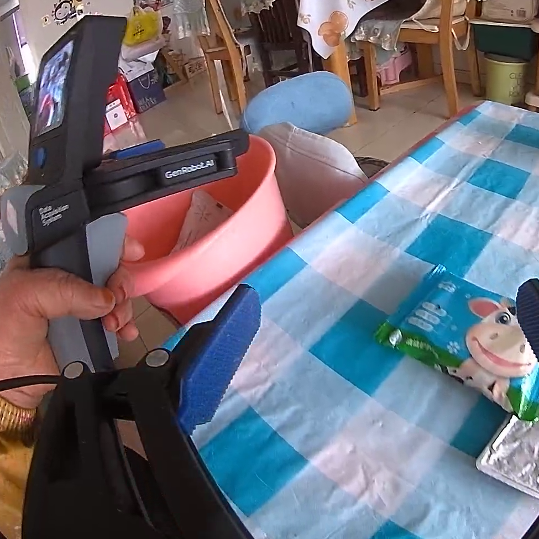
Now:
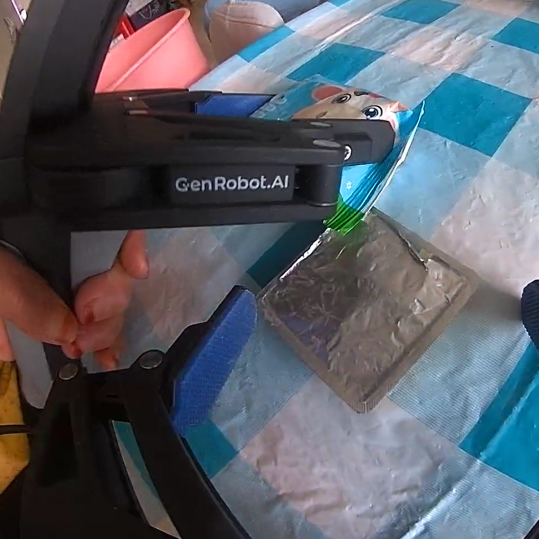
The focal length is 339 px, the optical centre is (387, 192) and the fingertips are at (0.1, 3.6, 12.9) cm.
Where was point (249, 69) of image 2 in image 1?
[356, 234]
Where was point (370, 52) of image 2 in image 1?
[478, 232]
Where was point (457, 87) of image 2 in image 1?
out of view
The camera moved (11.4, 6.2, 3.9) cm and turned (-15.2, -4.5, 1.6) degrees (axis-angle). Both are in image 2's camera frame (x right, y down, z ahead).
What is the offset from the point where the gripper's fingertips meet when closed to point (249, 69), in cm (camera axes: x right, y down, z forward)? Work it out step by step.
Match in image 1: (356, 234)
Lens distortion: too large to triangulate
Depth ~ 25.7 cm
Right of the camera ~ -11.7 cm
Down from the camera ~ -10.4 cm
Offset = (right, down, depth) - fingertips = (-11.7, -10.4, 25.7) - (0.1, 3.6, 12.9) = (-11.8, -14.0, 12.8) cm
Would closing now pinch that exact spot? no
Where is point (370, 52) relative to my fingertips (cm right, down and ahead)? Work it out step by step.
Match in image 1: (478, 232)
Lens distortion: small
Without the rotation = (478, 232) rotated by (15.2, 4.5, -1.6) degrees = (508, 138)
Parallax in x = 508 - 370 = 138 px
Pixels from centre = 508 - 387 = 121 px
Depth = (focal length * move right - pixels from centre * move ahead) / parallax = (339 * 11.4 - 121 * 3.9) / 138 = (3864.6 - 471.9) / 138 = 3392.7 / 138 = 24.6 cm
Right of the camera ~ -1.4 cm
Down from the camera ~ -10.8 cm
Offset = (right, down, depth) - fingertips = (-1.4, -10.8, 24.6) - (0.1, 3.6, 12.9) = (-1.5, -14.4, 11.7) cm
Would closing now pinch that exact spot? no
